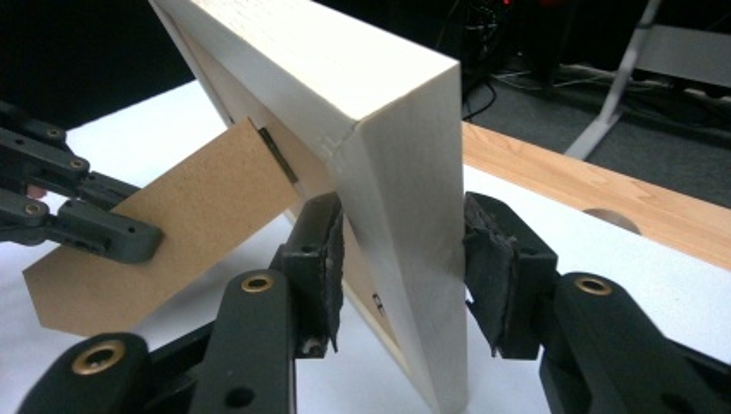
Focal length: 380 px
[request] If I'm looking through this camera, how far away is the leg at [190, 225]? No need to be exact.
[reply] It's roughly 19 cm from the lens.
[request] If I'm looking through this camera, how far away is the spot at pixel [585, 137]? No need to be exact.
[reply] It's roughly 141 cm from the lens.
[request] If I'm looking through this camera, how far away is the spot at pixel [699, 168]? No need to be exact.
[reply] It's roughly 130 cm from the lens.
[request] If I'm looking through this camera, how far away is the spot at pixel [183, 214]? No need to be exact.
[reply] It's roughly 19 cm from the lens.
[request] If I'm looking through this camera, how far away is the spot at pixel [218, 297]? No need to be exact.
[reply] It's roughly 27 cm from the lens.
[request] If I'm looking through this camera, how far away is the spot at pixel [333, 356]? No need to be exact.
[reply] It's roughly 23 cm from the lens.
